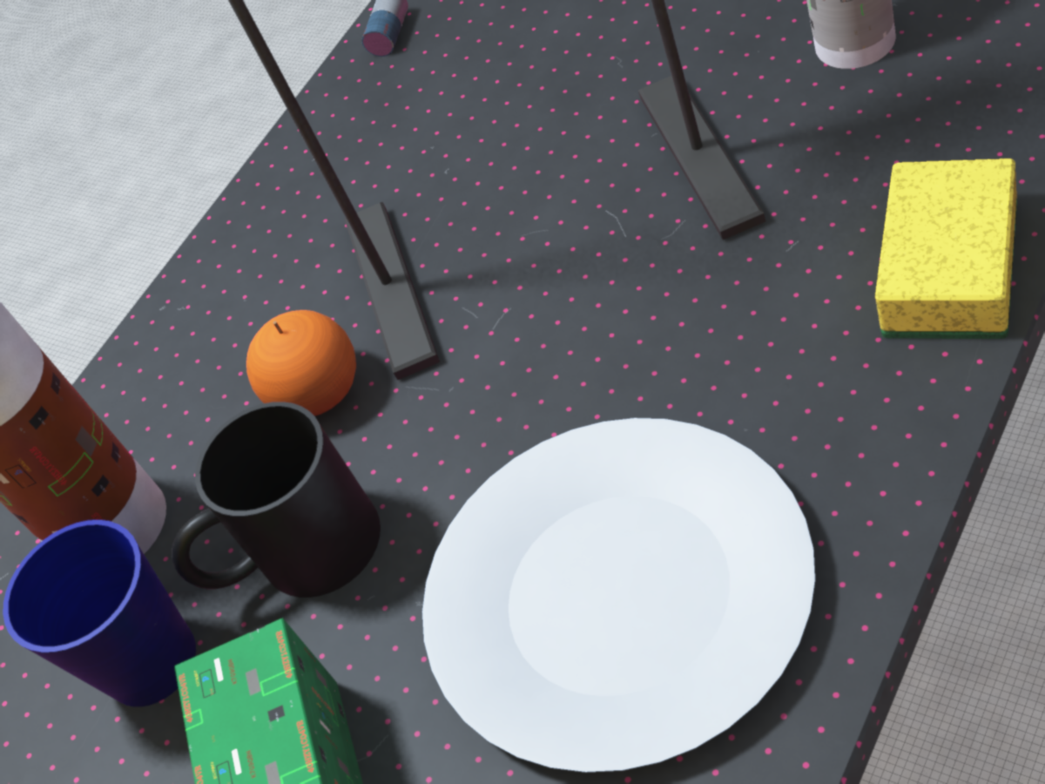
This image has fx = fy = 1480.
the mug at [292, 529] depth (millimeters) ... 820
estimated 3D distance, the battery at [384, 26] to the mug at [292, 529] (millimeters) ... 498
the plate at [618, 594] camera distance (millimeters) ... 808
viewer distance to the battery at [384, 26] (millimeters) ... 1160
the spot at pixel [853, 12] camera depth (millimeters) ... 976
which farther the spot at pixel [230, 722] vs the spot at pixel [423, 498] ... spot at pixel [423, 498]
